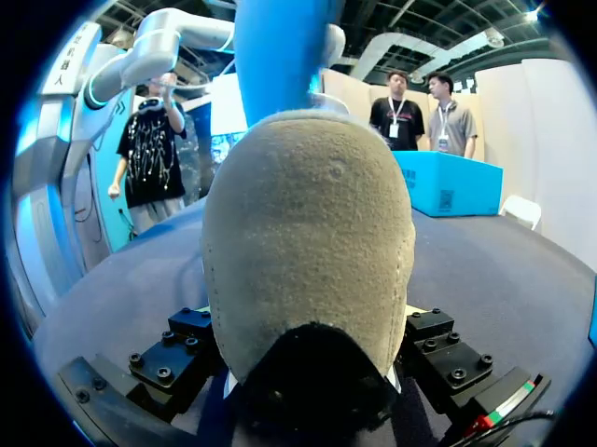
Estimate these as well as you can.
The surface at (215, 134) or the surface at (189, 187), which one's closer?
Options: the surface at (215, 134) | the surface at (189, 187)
the surface at (215, 134)

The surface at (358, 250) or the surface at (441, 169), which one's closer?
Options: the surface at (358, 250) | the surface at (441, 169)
the surface at (358, 250)

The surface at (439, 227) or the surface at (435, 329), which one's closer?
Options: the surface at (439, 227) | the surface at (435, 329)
the surface at (435, 329)

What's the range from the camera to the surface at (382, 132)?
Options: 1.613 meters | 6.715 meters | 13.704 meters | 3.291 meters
1.613 meters

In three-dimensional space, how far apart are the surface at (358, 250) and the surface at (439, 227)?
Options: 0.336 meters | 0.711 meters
0.336 meters

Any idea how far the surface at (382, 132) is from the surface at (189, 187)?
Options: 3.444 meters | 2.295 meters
2.295 meters

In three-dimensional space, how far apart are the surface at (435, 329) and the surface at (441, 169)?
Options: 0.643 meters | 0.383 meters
0.383 meters

